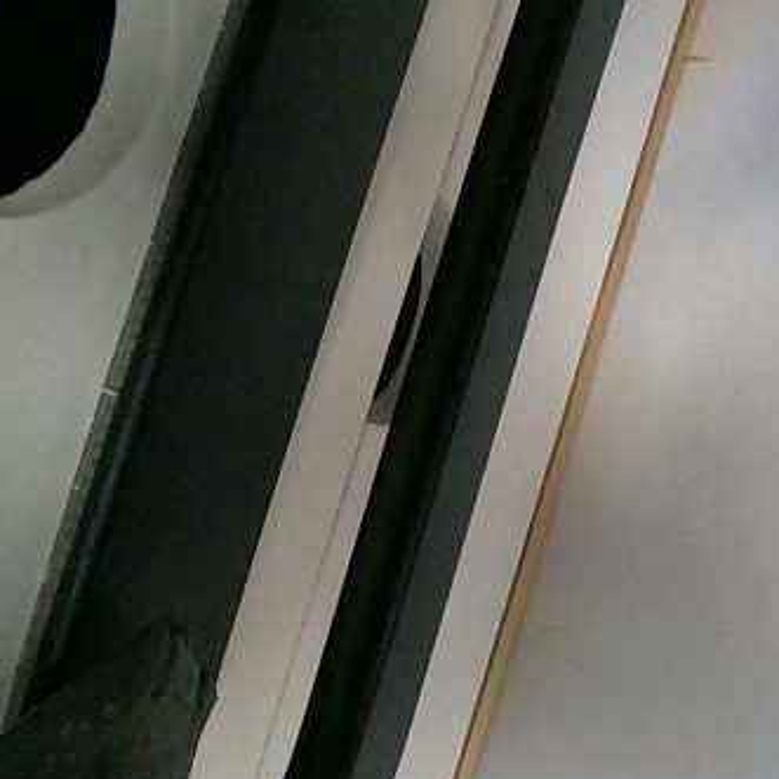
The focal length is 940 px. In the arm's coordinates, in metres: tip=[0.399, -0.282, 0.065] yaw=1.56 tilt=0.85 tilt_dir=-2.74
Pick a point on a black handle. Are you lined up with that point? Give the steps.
Black handle: at (445, 427)
Spot straight below the gripper: (768, 690)
Error right in the image ≈ -0.008 m
Error up in the image ≈ 0.021 m
Image right, in the arm's axes = (cos(yaw), sin(yaw)) = (cos(1.56), sin(1.56)) = (0.011, 1.000)
Image up, in the arm's axes = (-sin(yaw), cos(yaw)) = (-1.000, 0.011)
Move = error right * image right + error up * image up = -0.008 * (0.011, 1.000) + 0.021 * (-1.000, 0.011) = (-0.021, -0.008) m
Goal = tip + move = (0.399, -0.282) + (-0.021, -0.008) = (0.378, -0.290) m
Length of the move = sqrt((-0.021)^2 + (-0.008)^2) = 0.022 m
Lined up (within 0.02 m)? 0.022 >= 0.02, so no
